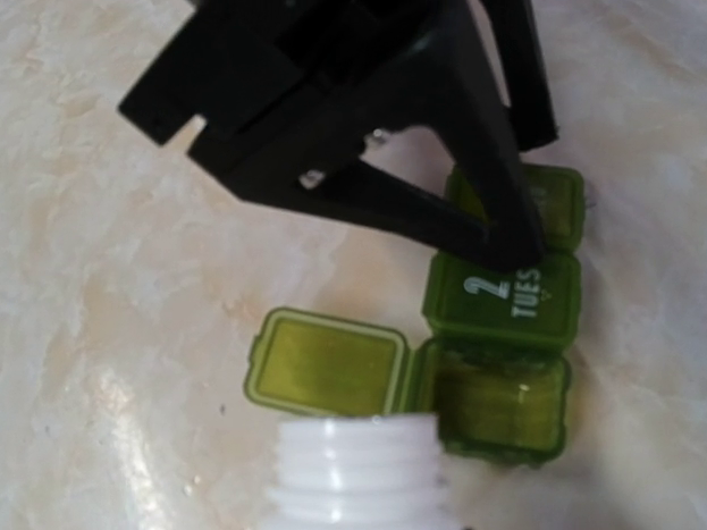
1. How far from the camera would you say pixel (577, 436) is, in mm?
I'd say 153 mm.
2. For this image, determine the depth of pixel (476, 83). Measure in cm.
Pixel (476, 83) sits about 10.0 cm away.
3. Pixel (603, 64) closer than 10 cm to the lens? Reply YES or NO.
NO
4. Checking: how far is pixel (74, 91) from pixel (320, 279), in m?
Somewhere around 0.176 m.
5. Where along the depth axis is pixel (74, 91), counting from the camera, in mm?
Approximately 267 mm.
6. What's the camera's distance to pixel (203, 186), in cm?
It's about 22.0 cm away.
